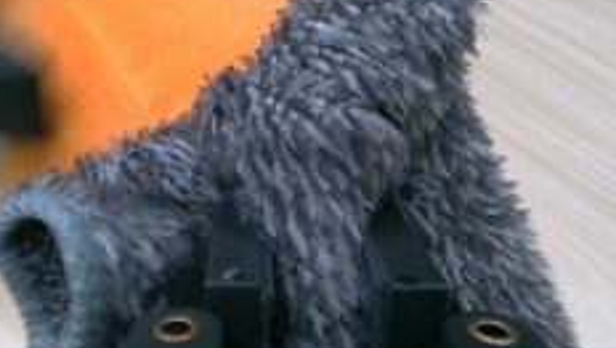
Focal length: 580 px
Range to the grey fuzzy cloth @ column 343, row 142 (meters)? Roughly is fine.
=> 0.08 m.
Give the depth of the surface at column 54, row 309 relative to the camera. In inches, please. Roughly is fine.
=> 4 in.
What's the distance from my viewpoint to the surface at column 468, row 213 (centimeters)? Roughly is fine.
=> 10 cm.
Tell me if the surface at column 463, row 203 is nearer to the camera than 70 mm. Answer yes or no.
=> No.
